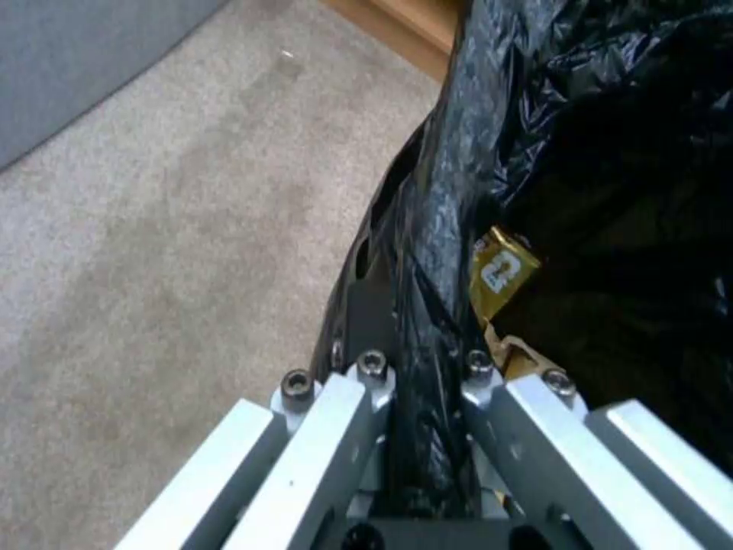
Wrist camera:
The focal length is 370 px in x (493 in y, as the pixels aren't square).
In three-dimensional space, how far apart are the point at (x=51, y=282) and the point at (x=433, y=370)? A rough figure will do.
Straight line: 18 inches.
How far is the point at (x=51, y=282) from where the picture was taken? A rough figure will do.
It's 16 inches away.
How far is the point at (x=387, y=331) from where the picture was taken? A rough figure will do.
Somewhere near 4 inches.
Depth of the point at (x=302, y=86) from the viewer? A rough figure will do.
Estimated at 27 inches.
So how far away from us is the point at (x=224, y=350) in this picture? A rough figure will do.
Looks like 17 inches.
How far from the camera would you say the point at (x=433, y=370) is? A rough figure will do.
Roughly 4 inches.
